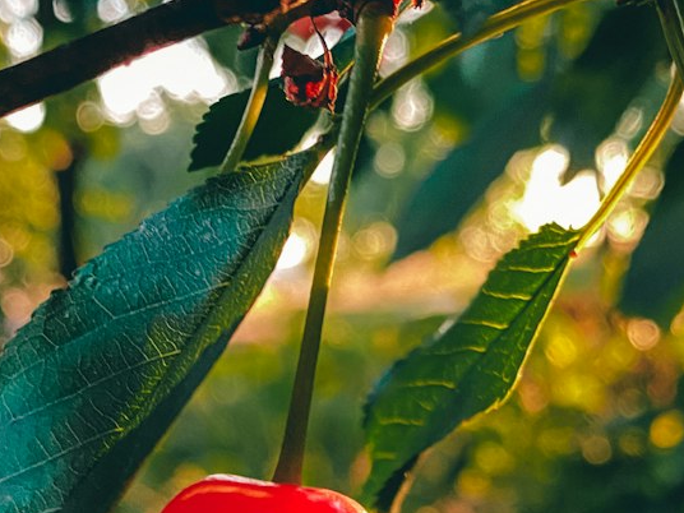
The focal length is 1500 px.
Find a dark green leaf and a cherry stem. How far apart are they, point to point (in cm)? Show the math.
Dark green leaf: at (46, 471), depth ≈ 10.6 cm
Cherry stem: at (329, 234), depth ≈ 12.5 cm
Difference across the image ≈ 2.7 cm
Depth difference = 12.5 − 10.6 = 1.9 cm
Distance = √(difference across the image² + depth difference²) = √(2.7² + 1.9²) = 3.3 cm
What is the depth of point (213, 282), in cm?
11.2
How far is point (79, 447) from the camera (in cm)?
10.6
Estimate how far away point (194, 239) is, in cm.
11.5
